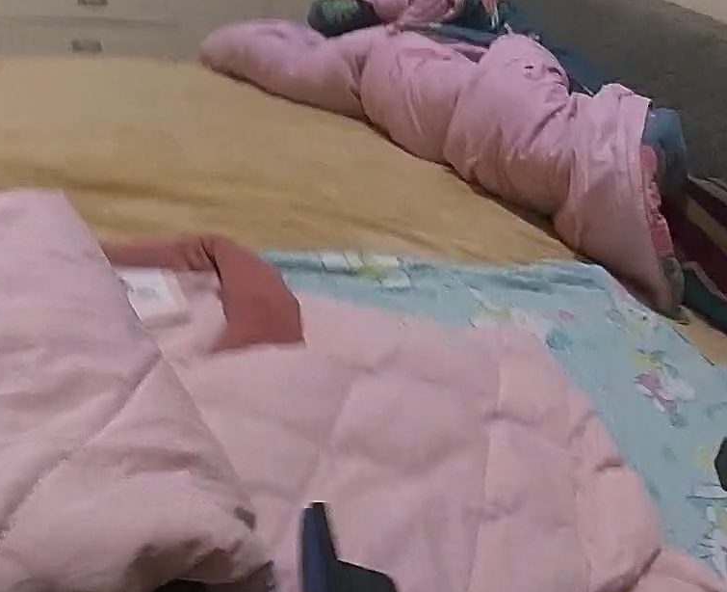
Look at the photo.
### Which has the larger distance to the camera, the spot at x=214, y=572 or the spot at x=394, y=384?
spot at x=394, y=384

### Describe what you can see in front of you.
A pale pink quilted jacket with a darker reddish collar lies partly on a light blue patterned cloth, on a yellowish-tan surface with more pink padded clothing further back.

### Depth difference? the darker pink collar at x=251, y=299 vs. the pink quilted jacket at x=444, y=444. Use cm. Leave out the unit.
9.6

### Estimate, in the real 3D scene, the distance from the pink padded coat at x=492, y=96 to the darker pink collar at x=251, y=299. Use cm. Leave out the unit.
74.3

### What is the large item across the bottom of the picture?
A pink quilted jacket

### Find the depth of the pink padded coat at x=492, y=96. Use cm. Leave out the unit.
95.4

